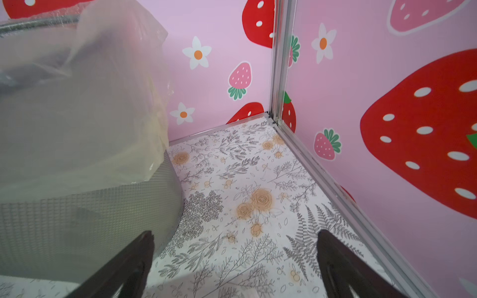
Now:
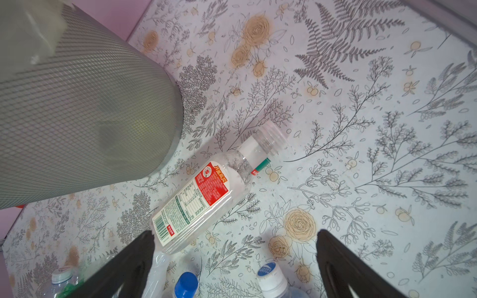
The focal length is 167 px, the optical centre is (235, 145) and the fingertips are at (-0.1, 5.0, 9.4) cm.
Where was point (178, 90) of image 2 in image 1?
[182, 207]
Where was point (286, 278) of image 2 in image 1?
out of view
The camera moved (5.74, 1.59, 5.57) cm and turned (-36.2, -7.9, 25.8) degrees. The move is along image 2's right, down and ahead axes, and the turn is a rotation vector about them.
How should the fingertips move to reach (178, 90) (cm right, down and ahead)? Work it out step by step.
Match in image 1: (182, 207)
Lens distortion: small
Corrected for the turn = (182, 207) rotated by (36.2, 7.9, -25.8) degrees = (215, 112)
Shift in x = 215 - 178 = 37 px
Pixels from centre = 215 - 235 = -20 px
Depth = (focal length * move right - pixels from centre * move ahead) / shift = (167 * 5.74 - (-20) * 5.57) / 37 = (958.58 - (-111.4)) / 37 = 1069.98 / 37 = 28.9 cm
Right of the camera ≈ -10.0 cm
Down from the camera ≈ -8.9 cm
From the fingertips = (right, down, depth) - fingertips = (-10.0, -8.9, 28.9) - (-0.1, 5.0, 9.4) = (-9.9, -13.9, 19.5) cm
Is that point where the fingertips would close? no
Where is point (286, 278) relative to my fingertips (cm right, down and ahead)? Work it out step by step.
Match in image 1: out of view, so can't triangulate
Estimated depth ≈ 22.2 cm
Right of the camera ≈ 6.8 cm
Down from the camera ≈ 16.5 cm
From the fingertips = (right, down, depth) - fingertips = (6.8, 16.5, 22.2) - (-0.1, 5.0, 9.4) = (6.9, 11.5, 12.8) cm
Is that point where the fingertips would close? no
